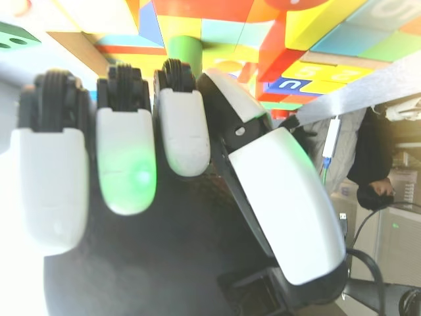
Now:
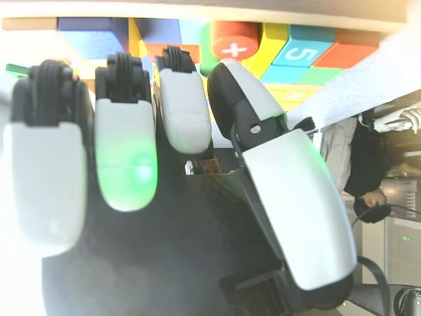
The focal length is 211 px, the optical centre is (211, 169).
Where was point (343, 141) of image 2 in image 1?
[351, 128]
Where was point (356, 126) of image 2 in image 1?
[365, 112]
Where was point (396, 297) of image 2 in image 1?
[402, 298]
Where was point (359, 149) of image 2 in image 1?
[365, 136]
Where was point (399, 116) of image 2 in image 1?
[415, 105]
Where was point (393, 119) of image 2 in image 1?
[407, 108]
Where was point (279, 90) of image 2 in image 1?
[331, 65]
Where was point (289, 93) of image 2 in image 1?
[340, 70]
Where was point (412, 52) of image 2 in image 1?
out of view
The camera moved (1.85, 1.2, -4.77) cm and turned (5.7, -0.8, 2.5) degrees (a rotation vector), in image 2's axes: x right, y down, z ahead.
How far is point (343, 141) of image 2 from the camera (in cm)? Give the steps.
Match in image 1: (351, 128)
Lens distortion: small
Corrected for the turn = (351, 128) rotated by (-5.7, 0.8, -2.5) degrees = (352, 143)
Shift in x = 352 - 343 = 9 px, too small to triangulate
Depth by eye ≈ 130.8 cm
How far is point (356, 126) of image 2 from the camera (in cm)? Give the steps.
Match in image 1: (365, 112)
Lens distortion: too large to triangulate
Depth by eye ≈ 134.4 cm
